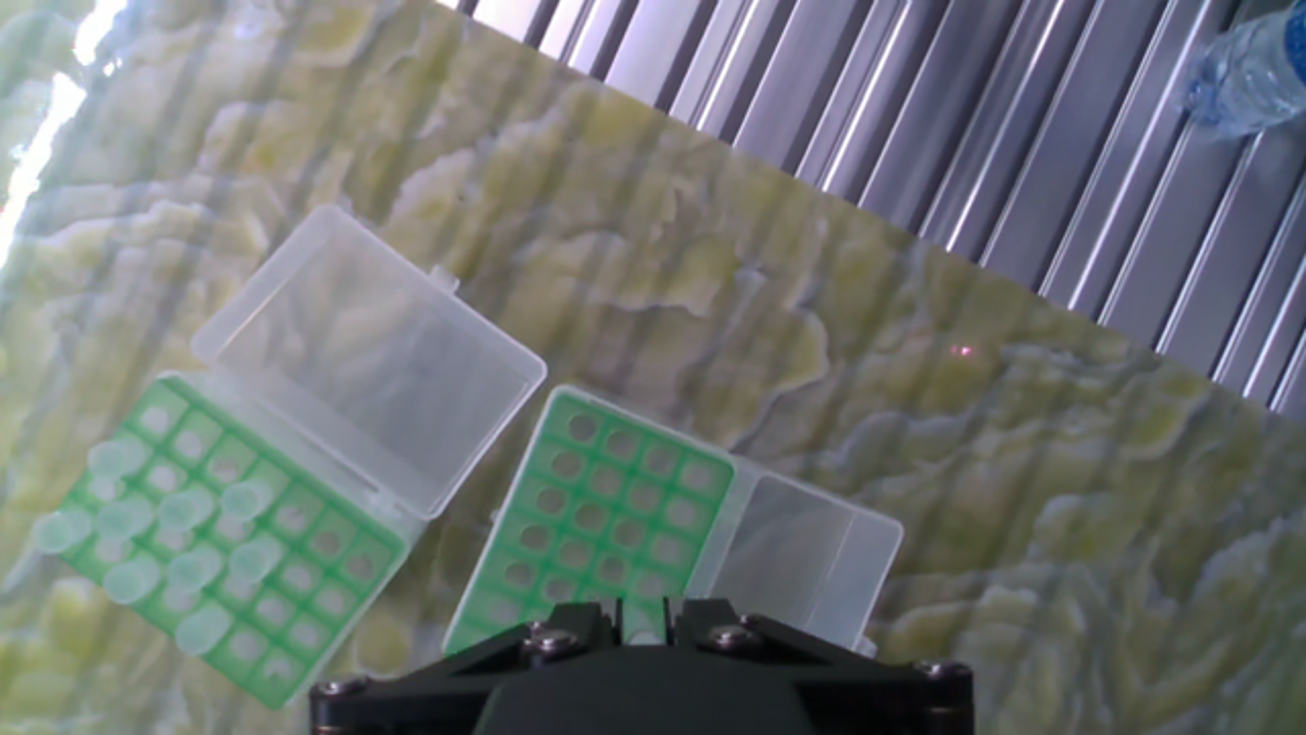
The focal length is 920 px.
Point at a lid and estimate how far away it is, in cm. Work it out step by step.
Location: (347, 337)
Endpoints: (260, 271), (491, 442)
Size in pixels = sqrt((491 - 260)^2 + (442 - 271)^2) = 287 px
Real size ≈ 15.6 cm
Depth = focal length * real size / size in pixels = 920 * 15.6 / 287 = 50.0 cm
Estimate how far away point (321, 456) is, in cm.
38.5
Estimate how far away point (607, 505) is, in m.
0.388
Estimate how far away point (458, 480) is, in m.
0.512
